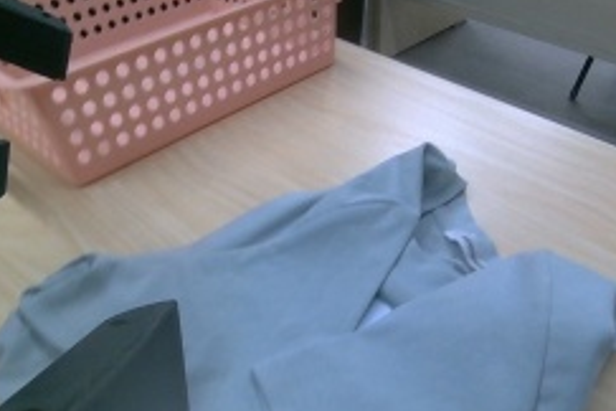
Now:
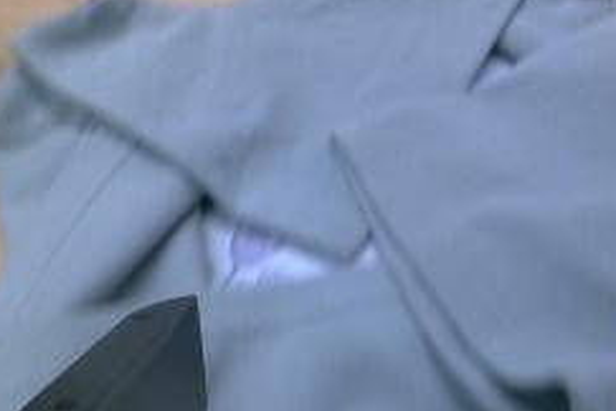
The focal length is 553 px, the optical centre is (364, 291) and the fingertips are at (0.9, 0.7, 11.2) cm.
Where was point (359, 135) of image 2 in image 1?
[270, 369]
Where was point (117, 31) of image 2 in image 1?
[100, 290]
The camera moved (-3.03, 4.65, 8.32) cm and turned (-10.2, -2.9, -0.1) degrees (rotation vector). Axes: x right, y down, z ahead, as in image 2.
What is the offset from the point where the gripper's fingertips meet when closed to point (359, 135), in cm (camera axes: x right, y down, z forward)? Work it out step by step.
Same point in image 1: (270, 369)
Lens distortion: small
Without the rotation = (270, 369) rotated by (10.2, 2.9, 0.1) degrees = (299, 270)
Disparity in y = 270 - 135 = 135 px
Pixels from centre = 270 - 291 = -21 px
Depth = (focal length * move down - pixels from centre * move ahead) / disparity = (553 * 4.65 - (-21) * 8.32) / 135 = (2571.45 - (-174.72)) / 135 = 2746.17 / 135 = 20.3 cm
Right of the camera = (x - centre x) * depth / focal length = (359 - 364) * 20.3 / 553 = -0.2 cm
Down from the camera = (y - centre y) * depth / focal length = (135 - 291) * 20.3 / 553 = -5.7 cm
Offset = (right, down, depth) - fingertips = (-0.2, -5.7, 20.3) - (0.9, 0.7, 11.2) = (-1.1, -6.4, 9.1) cm
Between the fingers? no
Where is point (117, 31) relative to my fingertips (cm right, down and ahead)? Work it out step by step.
Same point in image 1: (100, 290)
Lens distortion: small
Without the rotation = (100, 290) rotated by (10.2, 2.9, 0.1) degrees = (130, 191)
Disparity in y = 191 - 31 = 160 px
Pixels from centre = 191 - 291 = -100 px
Depth = (focal length * move down - pixels from centre * move ahead) / disparity = (553 * 4.65 - (-100) * 8.32) / 160 = (2571.45 - (-832)) / 160 = 3403.45 / 160 = 21.3 cm
Right of the camera = (x - centre x) * depth / focal length = (117 - 364) * 21.3 / 553 = -9.5 cm
Down from the camera = (y - centre y) * depth / focal length = (31 - 291) * 21.3 / 553 = -10.0 cm
Offset = (right, down, depth) - fingertips = (-9.5, -10.0, 21.3) - (0.9, 0.7, 11.2) = (-10.4, -10.7, 10.1) cm
Between the fingers? no
